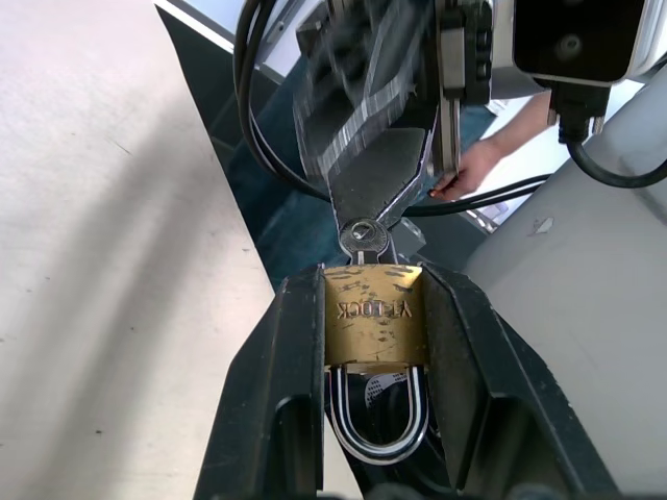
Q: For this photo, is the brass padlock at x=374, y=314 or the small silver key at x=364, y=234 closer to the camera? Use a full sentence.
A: Of the brass padlock at x=374, y=314 and the small silver key at x=364, y=234, the camera is closer to the brass padlock.
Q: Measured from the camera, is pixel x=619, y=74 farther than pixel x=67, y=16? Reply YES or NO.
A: NO
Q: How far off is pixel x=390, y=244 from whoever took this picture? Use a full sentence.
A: From where the picture was taken, pixel x=390, y=244 is about 10.9 cm away.
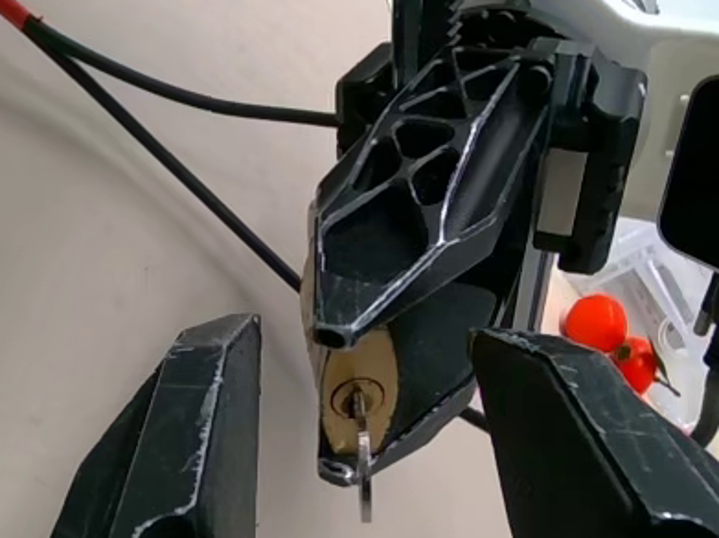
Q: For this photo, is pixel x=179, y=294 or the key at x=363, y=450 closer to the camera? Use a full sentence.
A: Of pixel x=179, y=294 and the key at x=363, y=450, the camera is closer to the key at x=363, y=450.
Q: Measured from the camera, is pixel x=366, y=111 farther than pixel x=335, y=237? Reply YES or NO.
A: YES
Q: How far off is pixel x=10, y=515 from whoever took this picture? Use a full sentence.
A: From where the picture was taken, pixel x=10, y=515 is about 16.9 cm away.
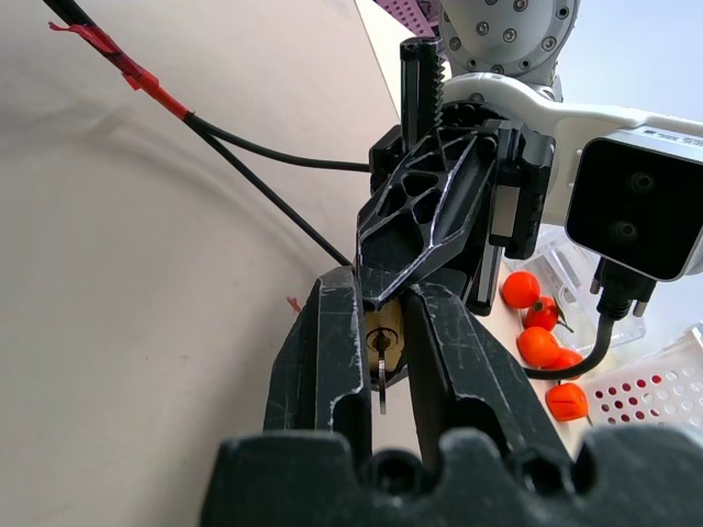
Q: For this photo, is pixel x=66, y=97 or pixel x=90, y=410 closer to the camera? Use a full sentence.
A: Of pixel x=66, y=97 and pixel x=90, y=410, the camera is closer to pixel x=90, y=410.
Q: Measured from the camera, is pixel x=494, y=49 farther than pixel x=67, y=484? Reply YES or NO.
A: YES
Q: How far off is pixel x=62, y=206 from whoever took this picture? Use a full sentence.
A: From where the picture was taken, pixel x=62, y=206 is about 18.0 cm away.
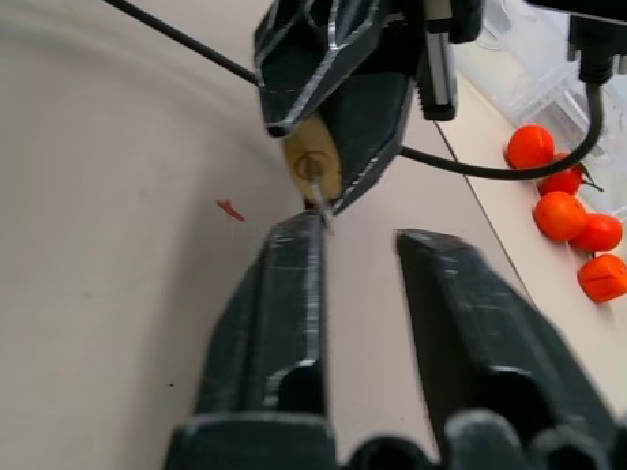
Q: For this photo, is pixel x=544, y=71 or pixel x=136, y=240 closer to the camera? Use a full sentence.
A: Of pixel x=544, y=71 and pixel x=136, y=240, the camera is closer to pixel x=136, y=240.
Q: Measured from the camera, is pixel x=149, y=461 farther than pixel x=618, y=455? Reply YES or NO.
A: YES
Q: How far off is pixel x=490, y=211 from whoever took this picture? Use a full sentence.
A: From where the picture was taken, pixel x=490, y=211 is about 40.2 cm away.
